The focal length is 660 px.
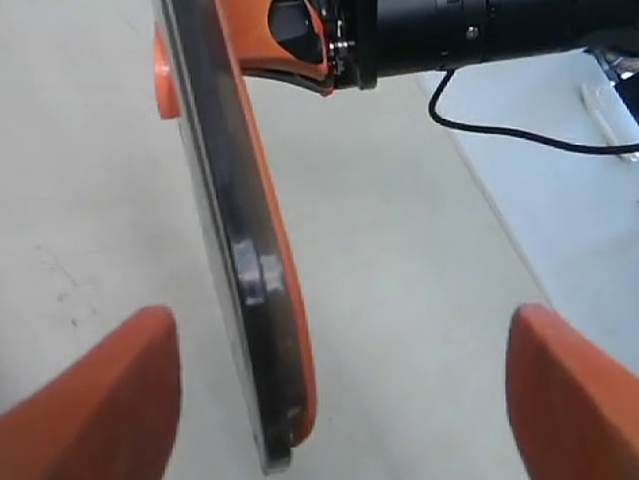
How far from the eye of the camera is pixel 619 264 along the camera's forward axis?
3.523 feet

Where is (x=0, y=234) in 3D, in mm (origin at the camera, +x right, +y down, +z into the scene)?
(-174, -4, 372)

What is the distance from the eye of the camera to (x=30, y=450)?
7.6 centimetres

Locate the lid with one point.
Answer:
(222, 196)

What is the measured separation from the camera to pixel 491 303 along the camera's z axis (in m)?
0.74

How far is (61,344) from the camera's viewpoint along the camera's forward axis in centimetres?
36.8

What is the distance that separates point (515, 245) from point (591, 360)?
78.2 centimetres

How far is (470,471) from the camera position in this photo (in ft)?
1.86

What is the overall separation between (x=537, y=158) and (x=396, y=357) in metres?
0.60

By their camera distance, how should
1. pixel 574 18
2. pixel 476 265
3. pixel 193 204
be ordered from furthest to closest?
pixel 476 265
pixel 193 204
pixel 574 18

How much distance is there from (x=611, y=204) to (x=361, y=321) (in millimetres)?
841

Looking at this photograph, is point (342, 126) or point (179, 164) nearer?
point (179, 164)

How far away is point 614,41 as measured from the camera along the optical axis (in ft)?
1.03

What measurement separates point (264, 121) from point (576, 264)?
553 millimetres

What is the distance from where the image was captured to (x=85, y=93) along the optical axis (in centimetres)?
46.6

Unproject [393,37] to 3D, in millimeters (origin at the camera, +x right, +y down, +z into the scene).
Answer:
(35, -95, 306)

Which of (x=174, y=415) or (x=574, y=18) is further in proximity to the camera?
(x=574, y=18)

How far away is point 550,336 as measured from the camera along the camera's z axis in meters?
0.10
